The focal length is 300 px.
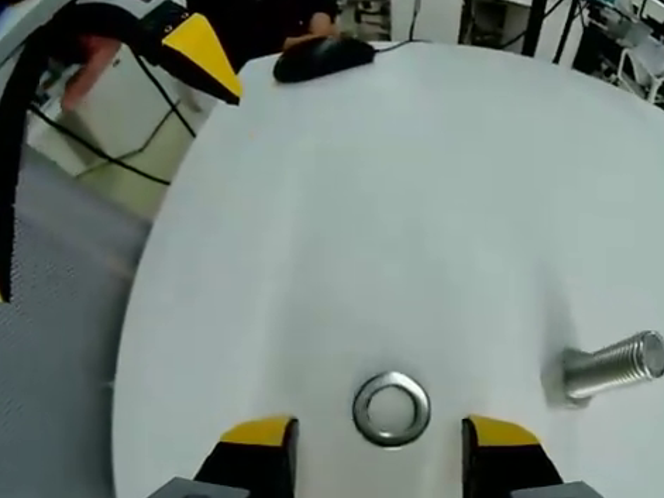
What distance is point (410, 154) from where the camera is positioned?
7.73 inches

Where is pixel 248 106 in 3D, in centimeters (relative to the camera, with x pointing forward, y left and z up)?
(27.0, 8.6, 14.4)

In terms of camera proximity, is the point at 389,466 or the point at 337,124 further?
the point at 337,124

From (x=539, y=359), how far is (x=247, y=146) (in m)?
0.251

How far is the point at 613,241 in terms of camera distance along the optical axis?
0.452ft

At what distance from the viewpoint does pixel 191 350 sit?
149 millimetres

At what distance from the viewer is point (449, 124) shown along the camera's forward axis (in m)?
0.210

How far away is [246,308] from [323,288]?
44 mm

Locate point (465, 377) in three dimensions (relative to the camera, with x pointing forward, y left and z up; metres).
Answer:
(0.119, -0.062, -0.059)

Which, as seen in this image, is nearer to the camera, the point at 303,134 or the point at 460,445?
the point at 460,445

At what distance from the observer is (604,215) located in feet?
0.490

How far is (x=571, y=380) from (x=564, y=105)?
290 millimetres

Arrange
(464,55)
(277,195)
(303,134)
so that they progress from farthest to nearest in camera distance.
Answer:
(464,55) → (303,134) → (277,195)

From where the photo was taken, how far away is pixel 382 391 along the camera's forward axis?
12.3 cm

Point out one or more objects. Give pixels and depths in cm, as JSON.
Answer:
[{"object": "large washer", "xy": [392, 408], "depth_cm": 11.9}]

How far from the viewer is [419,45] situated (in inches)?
11.95

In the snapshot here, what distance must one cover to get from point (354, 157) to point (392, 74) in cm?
13.8

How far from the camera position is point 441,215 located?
6.57 inches
